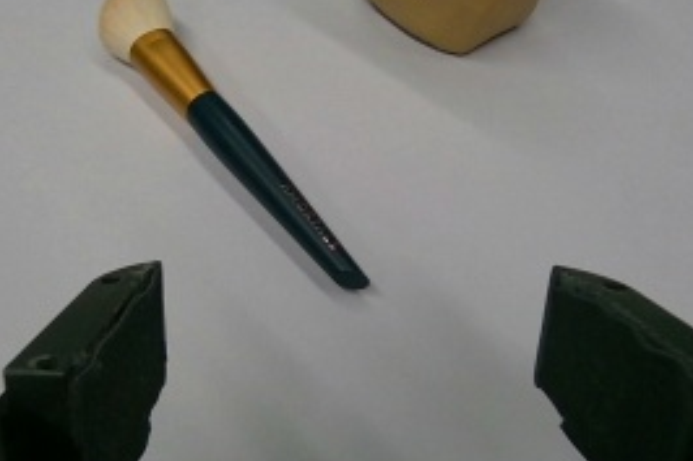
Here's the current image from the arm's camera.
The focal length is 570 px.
(1) If you stood in front of the camera facing into its lens, which hand would be on the side of the copper ferrule: left or right?
1) right
2) left
Solution: 1
(2) Seen through the back of a slide of this image, which side holds the copper ferrule, left or right?
1) left
2) right
Solution: 2
